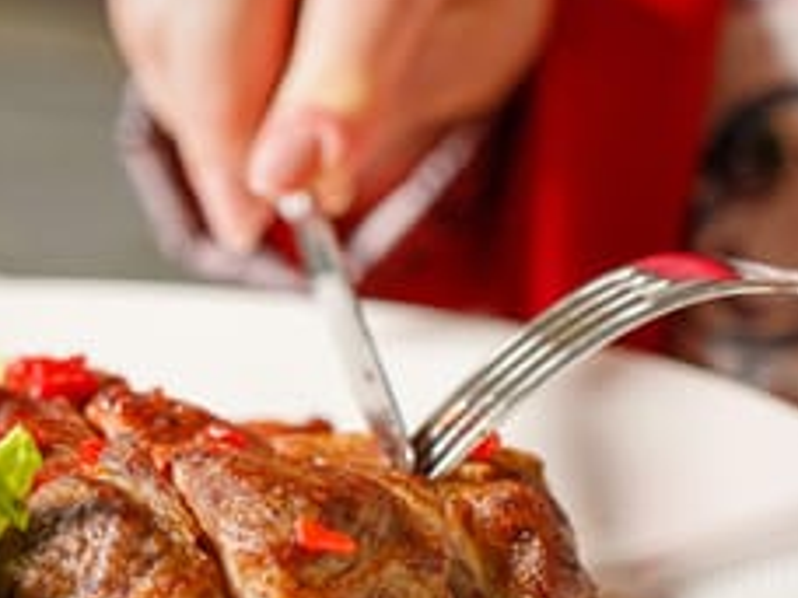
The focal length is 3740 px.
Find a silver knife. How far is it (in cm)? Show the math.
Pixel: (348, 323)
Endpoints: (295, 194), (407, 470)
Size in the image = sqrt((407 - 295)^2 + (470 - 194)^2) = 298 px
Actual size: about 5.4 cm
Depth = focal length * actual size / size in the image = 3740 * 5.4 / 298 = 67.8 cm
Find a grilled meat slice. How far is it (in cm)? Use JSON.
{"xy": [313, 575], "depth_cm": 52.9}
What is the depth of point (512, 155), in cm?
87.5
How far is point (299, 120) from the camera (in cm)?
70.6
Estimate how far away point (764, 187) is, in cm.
84.6
